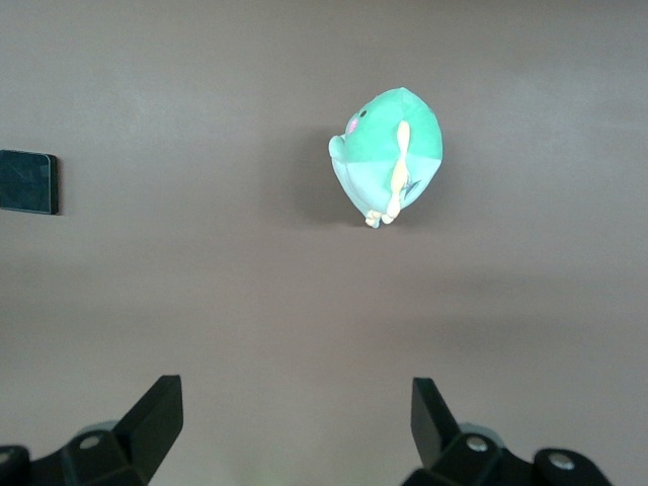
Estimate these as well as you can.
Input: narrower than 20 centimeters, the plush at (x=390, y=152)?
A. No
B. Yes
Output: B
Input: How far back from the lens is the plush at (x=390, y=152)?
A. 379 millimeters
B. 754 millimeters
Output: A
